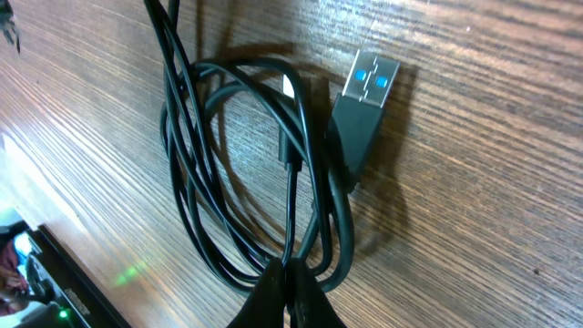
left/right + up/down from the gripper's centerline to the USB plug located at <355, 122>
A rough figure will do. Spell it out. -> Right one inch, up two inches
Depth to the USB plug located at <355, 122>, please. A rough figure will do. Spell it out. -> Three inches
